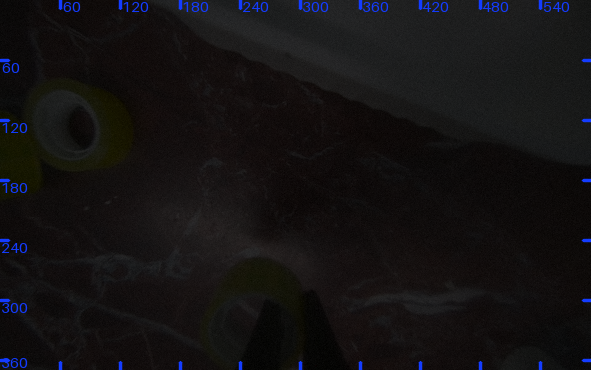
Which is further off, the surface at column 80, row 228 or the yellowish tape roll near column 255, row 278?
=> The surface at column 80, row 228
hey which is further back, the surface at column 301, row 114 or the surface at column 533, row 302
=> The surface at column 533, row 302
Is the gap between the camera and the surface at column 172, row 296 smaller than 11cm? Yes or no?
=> No
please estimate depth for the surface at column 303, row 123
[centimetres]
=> 13.6cm
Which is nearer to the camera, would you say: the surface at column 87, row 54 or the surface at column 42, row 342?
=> The surface at column 87, row 54
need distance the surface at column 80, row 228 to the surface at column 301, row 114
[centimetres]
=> 16.9cm
